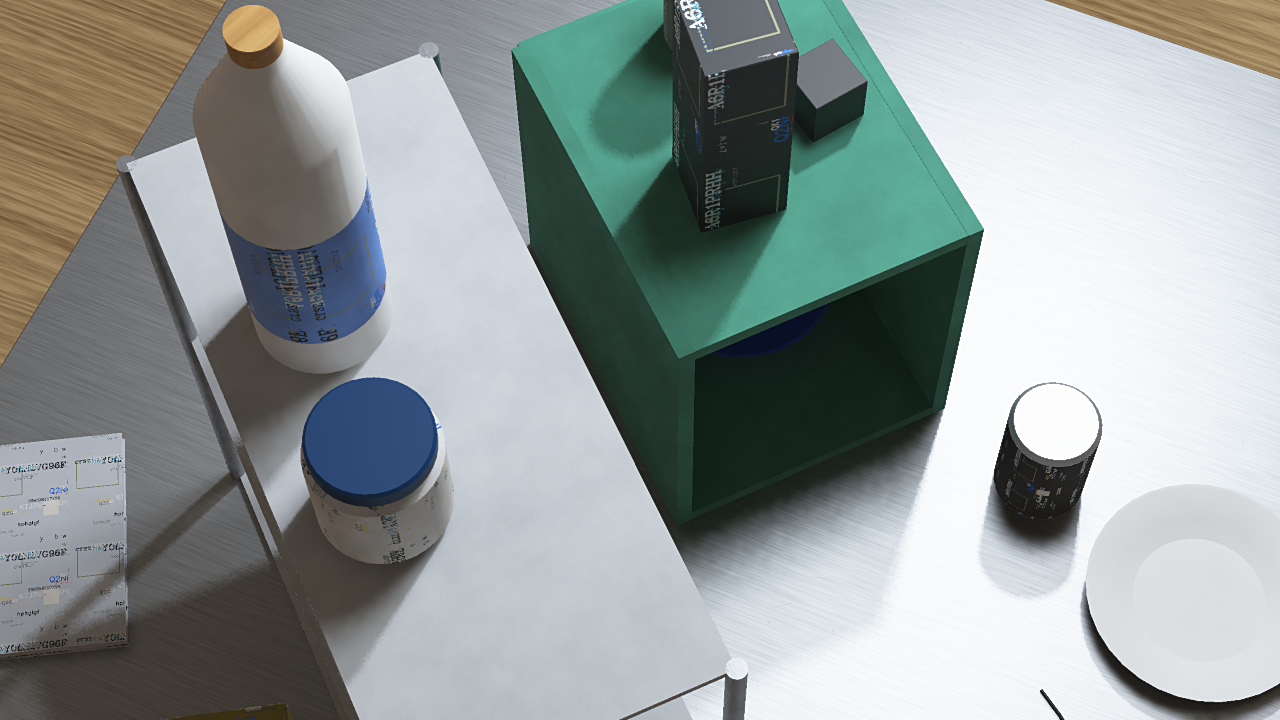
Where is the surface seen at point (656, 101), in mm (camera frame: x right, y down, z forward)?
(12, -195, 1881)

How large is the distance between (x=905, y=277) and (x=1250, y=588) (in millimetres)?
373

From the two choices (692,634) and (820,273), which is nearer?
(692,634)

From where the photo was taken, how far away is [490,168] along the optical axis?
2202 mm

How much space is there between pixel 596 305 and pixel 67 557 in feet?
1.559

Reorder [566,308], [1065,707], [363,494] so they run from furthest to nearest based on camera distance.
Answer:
[566,308]
[1065,707]
[363,494]

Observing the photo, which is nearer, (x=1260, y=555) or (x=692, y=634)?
(x=692, y=634)

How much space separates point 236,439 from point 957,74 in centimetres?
78.7

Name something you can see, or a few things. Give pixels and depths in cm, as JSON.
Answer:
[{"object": "jar", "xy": [377, 470], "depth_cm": 142.9}, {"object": "plate", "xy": [1191, 591], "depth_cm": 200.6}]

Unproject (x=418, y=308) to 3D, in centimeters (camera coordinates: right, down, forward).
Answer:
(-14.1, -3.3, 158.7)

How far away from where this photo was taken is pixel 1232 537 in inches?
79.65

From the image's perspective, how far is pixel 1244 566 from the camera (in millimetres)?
2015

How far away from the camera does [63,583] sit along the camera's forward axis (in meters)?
2.010

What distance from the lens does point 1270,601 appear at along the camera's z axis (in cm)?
199.9

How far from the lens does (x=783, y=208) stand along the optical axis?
1.833m

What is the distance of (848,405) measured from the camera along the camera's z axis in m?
2.076

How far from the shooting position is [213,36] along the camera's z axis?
7.448 ft

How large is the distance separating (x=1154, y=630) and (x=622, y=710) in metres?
0.676
